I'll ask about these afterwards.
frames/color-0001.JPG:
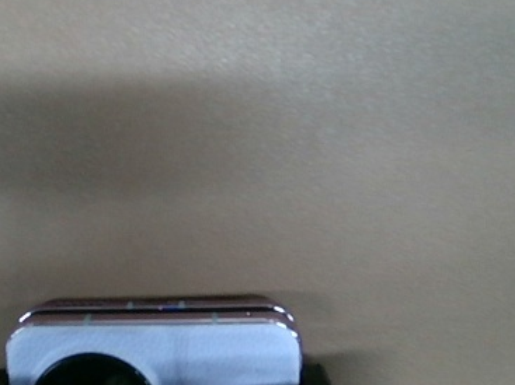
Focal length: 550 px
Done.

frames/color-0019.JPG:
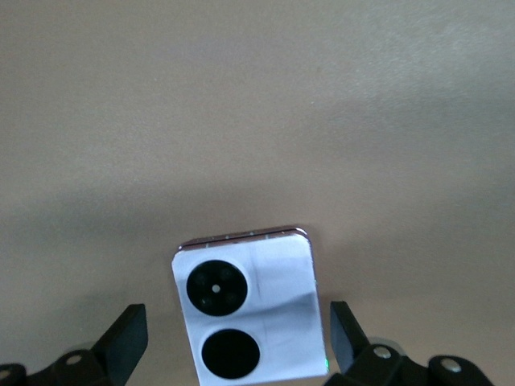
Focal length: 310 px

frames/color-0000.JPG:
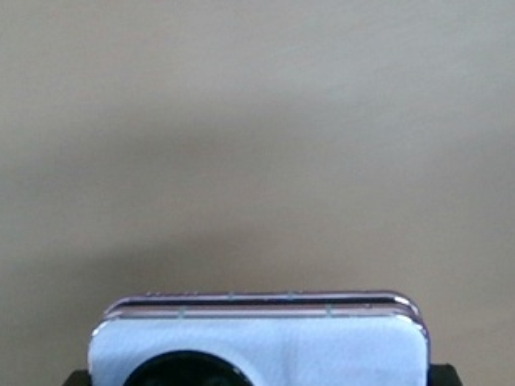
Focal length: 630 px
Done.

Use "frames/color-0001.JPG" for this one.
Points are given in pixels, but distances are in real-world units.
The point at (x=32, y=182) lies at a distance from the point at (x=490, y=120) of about 12 centimeters.
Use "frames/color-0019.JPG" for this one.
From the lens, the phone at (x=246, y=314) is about 16 centimeters away.
